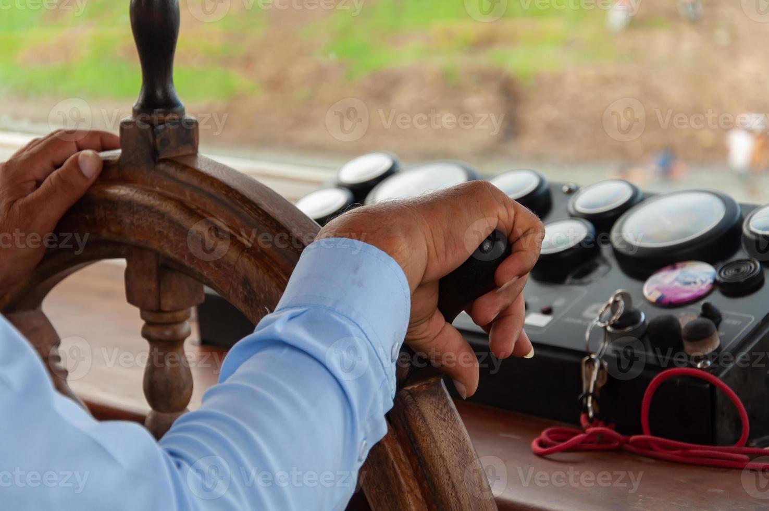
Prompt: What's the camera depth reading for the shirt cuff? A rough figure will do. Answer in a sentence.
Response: From where the picture was taken, the shirt cuff is about 81 centimeters away.

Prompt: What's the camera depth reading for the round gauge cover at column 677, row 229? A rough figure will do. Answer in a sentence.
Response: From where the picture was taken, the round gauge cover at column 677, row 229 is about 123 centimeters away.

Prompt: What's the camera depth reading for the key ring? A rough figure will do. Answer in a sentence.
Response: From where the picture was taken, the key ring is about 115 centimeters away.

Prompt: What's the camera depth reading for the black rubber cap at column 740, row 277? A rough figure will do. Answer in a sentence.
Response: From where the picture was taken, the black rubber cap at column 740, row 277 is about 114 centimeters away.

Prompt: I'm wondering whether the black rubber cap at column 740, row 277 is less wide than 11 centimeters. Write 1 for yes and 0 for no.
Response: 1

